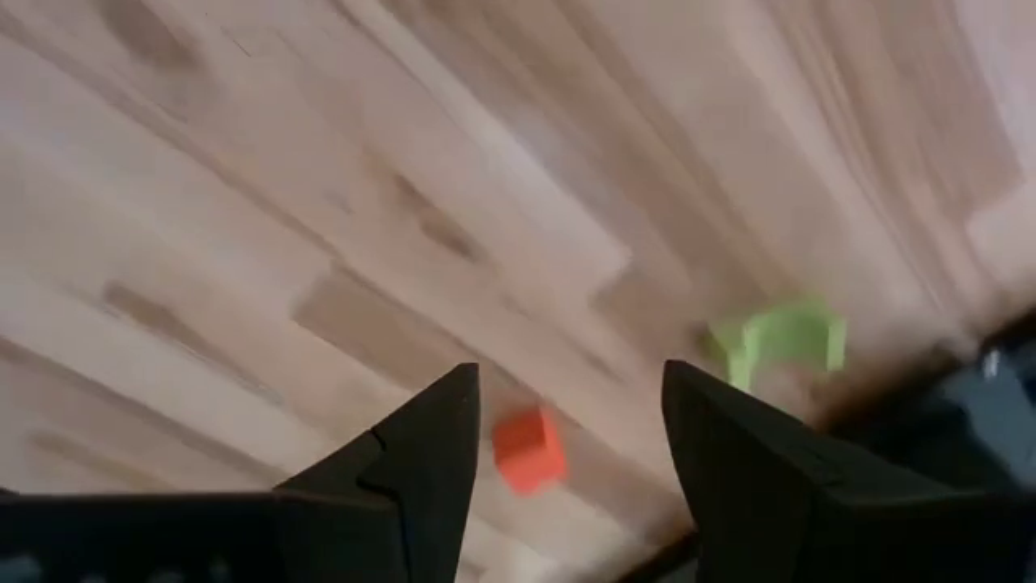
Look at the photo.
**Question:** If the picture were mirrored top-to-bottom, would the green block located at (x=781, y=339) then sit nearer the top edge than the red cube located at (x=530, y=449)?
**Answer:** no

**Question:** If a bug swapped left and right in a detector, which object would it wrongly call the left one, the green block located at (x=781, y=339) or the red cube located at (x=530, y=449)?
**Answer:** the green block

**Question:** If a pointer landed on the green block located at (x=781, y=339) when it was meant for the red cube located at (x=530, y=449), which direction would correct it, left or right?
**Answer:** left

